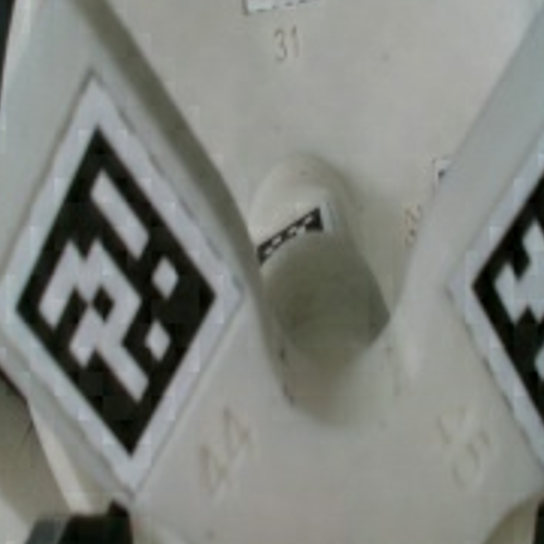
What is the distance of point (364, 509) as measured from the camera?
75mm

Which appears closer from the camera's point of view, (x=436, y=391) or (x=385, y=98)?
(x=436, y=391)

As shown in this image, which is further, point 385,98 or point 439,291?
point 385,98

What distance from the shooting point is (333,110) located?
0.172m

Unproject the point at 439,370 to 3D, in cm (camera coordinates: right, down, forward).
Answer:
(2.5, 0.8, 6.9)

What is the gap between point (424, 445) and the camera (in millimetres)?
72

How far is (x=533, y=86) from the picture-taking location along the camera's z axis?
62 mm

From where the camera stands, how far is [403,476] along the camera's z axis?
74 millimetres

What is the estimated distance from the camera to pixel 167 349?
62 millimetres

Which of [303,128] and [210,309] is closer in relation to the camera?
[210,309]

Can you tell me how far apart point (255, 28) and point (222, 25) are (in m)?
0.011

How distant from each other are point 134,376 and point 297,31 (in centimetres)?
12.1

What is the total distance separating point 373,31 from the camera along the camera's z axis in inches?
6.57

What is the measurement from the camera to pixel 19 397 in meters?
0.194

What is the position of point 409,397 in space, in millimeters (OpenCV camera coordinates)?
(21, 11, 71)

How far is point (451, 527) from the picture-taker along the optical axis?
2.95 inches

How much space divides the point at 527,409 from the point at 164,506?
0.054 meters

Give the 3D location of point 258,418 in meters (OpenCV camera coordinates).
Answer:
(-0.002, 0.011, 0.064)

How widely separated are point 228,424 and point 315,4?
4.76 inches

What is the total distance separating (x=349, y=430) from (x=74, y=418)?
39 millimetres

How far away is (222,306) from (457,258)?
31 mm
